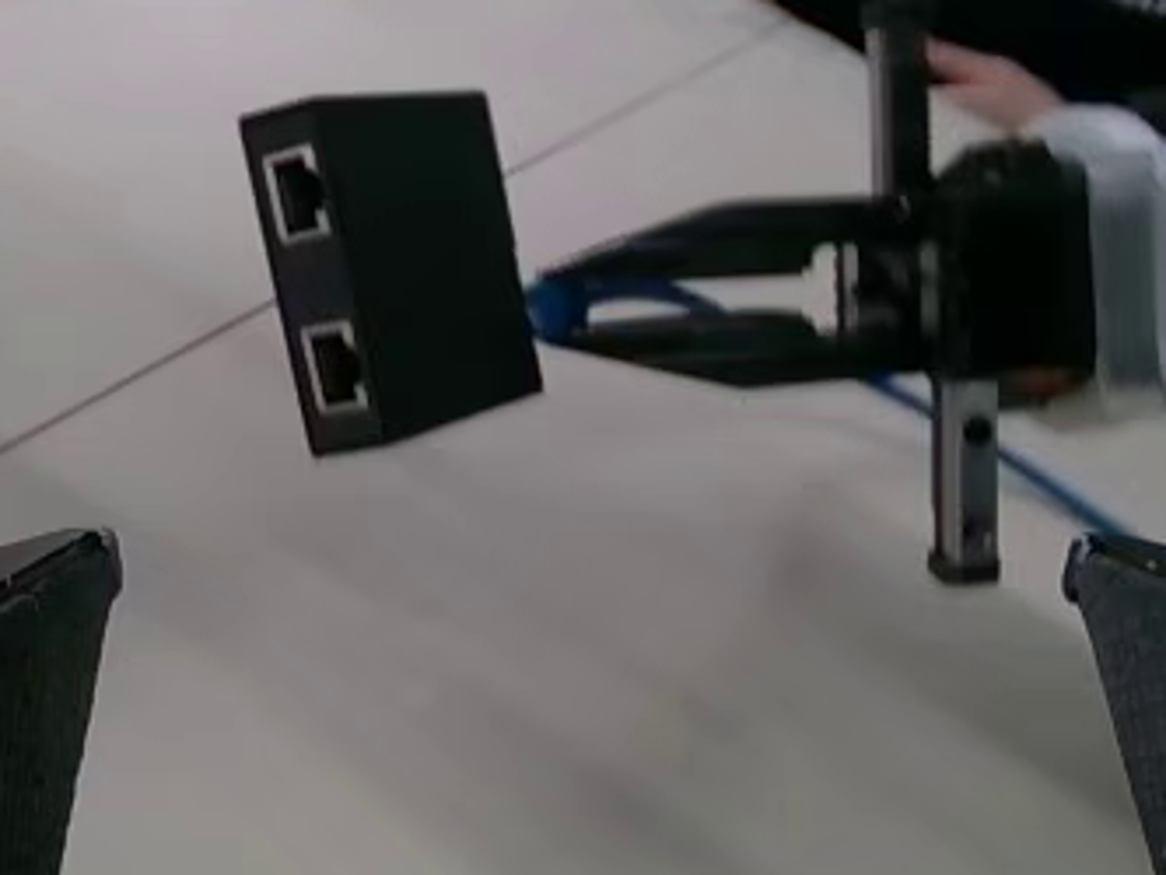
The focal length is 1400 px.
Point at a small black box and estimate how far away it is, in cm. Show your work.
Position in the image: (383, 215)
Edges: (360, 100), (431, 428)
Apparent size = √((431 - 360)² + (428 - 100)²) = 336 px
Real size ≈ 5.5 cm
Depth = focal length · real size / apparent size = 1400 · 5.5 / 336 = 22.9 cm
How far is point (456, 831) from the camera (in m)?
0.241
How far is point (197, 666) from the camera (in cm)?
24.8
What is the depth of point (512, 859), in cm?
24.1
